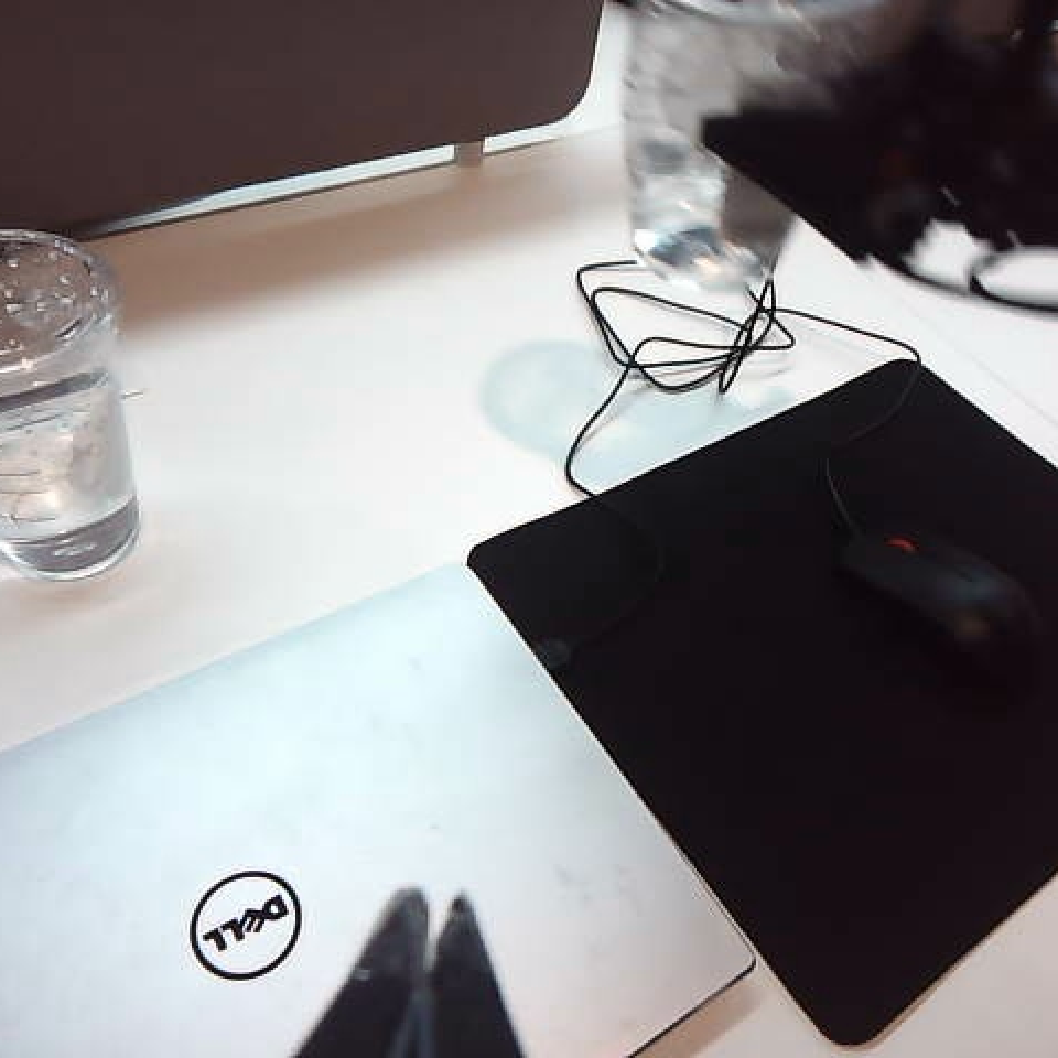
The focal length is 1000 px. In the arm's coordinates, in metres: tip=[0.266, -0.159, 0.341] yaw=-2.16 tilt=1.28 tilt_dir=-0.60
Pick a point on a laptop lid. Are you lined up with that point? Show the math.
Laptop lid: pixel (76, 836)
Where the gripper would land if lowered straight down: below the picture
Gap right in the picture ≈ -0.151 m
Gap up in the picture ≈ 0.150 m
Picture right, in the arm's axes = (cos(yaw), sin(yaw)) = (cos(-2.16), sin(-2.16)) = (-0.556, -0.831)
Picture up, in the arm's axes = (-sin(yaw), cos(yaw)) = (0.831, -0.556)
Move = gap right · picture right + gap up · picture up = -0.151 · (-0.556, -0.831) + 0.150 · (0.831, -0.556) = (0.209, 0.042) m
Goal = tip + move = (0.266, -0.159) + (0.209, 0.042) = (0.475, -0.117) m
Length of the move = √(0.209² + 0.042²) = 0.213 m
Lined up (within 0.02 m)? 0.213 ≥ 0.02, so no
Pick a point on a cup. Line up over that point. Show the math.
Cup: pixel (682, 133)
Where the gripper would land if lowered straight down: below the picture
Gap right in the picture ≈ 0.066 m
Gap up in the picture ≈ 0.345 m
Picture right, in the arm's axes = (cos(yaw), sin(yaw)) = (cos(-2.16), sin(-2.16)) = (-0.556, -0.831)
Picture up, in the arm's axes = (-sin(yaw), cos(yaw)) = (0.831, -0.556)
Move = gap right · picture right + gap up · picture up = 0.066 · (-0.556, -0.831) + 0.345 · (0.831, -0.556) = (0.250, -0.247) m
Goal = tip + move = (0.266, -0.159) + (0.250, -0.247) = (0.516, -0.406) m
Length of the move = √(0.250² + (-0.247)²) = 0.351 m
Lined up to begin with (within 0.02 m)? 0.351 ≥ 0.02, so no
